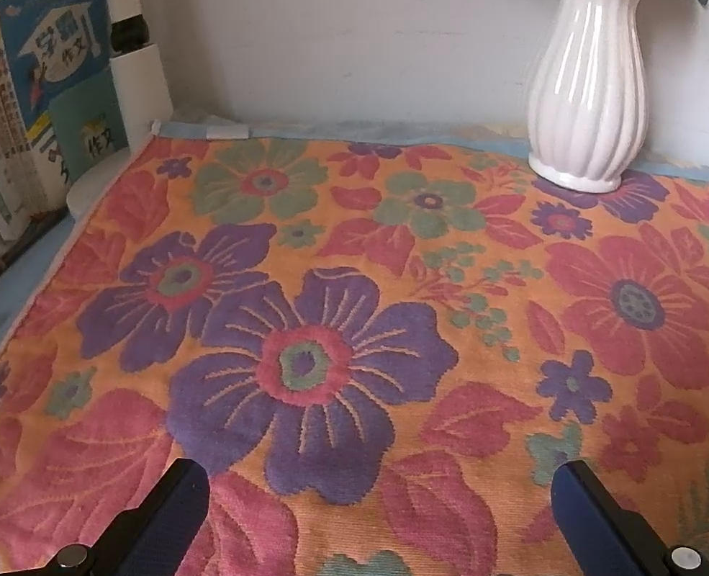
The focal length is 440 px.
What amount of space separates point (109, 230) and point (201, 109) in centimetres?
18.8

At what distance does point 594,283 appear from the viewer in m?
0.20

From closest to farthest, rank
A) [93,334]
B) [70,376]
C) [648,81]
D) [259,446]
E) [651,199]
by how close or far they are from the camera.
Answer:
[259,446]
[70,376]
[93,334]
[651,199]
[648,81]

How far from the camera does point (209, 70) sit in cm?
37.9

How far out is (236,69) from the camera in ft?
1.24

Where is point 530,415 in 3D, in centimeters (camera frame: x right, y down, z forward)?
(6.5, 4.6, 14.8)

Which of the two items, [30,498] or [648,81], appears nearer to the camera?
[30,498]

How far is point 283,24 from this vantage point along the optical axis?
0.35 meters

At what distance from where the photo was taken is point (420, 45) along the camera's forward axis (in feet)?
1.13

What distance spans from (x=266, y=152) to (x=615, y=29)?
0.26m

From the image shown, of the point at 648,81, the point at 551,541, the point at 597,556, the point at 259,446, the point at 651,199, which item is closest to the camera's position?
the point at 597,556

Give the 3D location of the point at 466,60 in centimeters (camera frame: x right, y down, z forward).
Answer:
(9.5, -20.3, 34.4)

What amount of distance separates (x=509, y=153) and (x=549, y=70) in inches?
3.38

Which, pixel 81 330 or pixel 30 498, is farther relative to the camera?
pixel 81 330

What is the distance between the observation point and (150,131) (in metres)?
0.34

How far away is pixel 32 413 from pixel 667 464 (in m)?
0.27

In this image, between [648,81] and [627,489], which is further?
[648,81]

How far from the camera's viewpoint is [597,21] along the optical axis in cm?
21.0

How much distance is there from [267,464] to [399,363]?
0.209 ft

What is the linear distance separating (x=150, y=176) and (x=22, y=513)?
0.23 meters

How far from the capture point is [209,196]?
28.5 centimetres

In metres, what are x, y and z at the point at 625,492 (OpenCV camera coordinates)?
(0.093, 0.068, 0.119)

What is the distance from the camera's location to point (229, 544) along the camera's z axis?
11.7cm
